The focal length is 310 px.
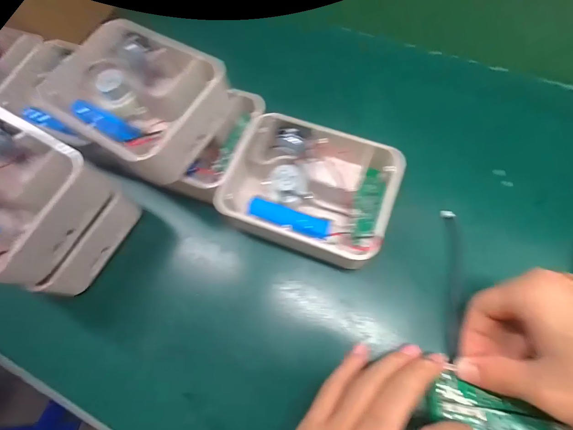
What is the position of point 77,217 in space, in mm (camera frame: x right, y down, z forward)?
(-155, 2, 230)

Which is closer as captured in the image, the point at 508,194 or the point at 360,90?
the point at 508,194

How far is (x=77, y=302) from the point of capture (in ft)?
0.885

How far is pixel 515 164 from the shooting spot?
0.280m

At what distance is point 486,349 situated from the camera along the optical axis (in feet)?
0.704

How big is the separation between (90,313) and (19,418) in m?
1.057

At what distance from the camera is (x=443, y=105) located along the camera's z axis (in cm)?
31.1

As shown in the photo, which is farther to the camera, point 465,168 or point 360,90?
point 360,90

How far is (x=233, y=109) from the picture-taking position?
0.949ft

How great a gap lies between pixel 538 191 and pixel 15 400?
4.279 ft

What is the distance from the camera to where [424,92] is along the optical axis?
318 mm

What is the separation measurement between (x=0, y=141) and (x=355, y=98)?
312 millimetres

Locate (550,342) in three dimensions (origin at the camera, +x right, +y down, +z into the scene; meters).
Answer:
(0.142, 0.069, 0.167)

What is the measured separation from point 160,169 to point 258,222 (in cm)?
8.7

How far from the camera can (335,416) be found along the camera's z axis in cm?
20.2

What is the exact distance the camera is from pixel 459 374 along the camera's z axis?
21.5 centimetres

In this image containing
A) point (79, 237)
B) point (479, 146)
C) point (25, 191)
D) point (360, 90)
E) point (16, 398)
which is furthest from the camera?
point (16, 398)

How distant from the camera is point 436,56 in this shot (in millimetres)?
330

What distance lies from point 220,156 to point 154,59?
9.8cm

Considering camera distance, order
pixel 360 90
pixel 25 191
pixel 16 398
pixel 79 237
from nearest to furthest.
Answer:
1. pixel 25 191
2. pixel 79 237
3. pixel 360 90
4. pixel 16 398

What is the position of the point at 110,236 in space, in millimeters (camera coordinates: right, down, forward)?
(-149, 18, 264)

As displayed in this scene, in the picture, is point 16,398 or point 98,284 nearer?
point 98,284

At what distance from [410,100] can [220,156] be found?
0.203m
